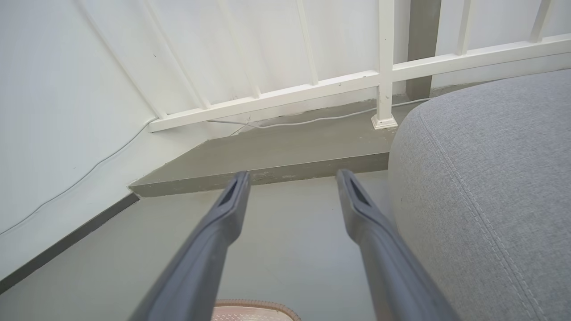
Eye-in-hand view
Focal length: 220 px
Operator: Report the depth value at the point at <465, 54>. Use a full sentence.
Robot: Looking through the camera, the point at <465, 54> is about 56.4 cm away.
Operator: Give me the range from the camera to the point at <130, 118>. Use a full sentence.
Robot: The estimated depth of the point at <130, 118> from the camera is 78.3 cm.
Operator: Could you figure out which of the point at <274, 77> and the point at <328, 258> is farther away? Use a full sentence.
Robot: Checking the point at <274, 77> against the point at <328, 258>, the farther from the camera turns out to be the point at <274, 77>.
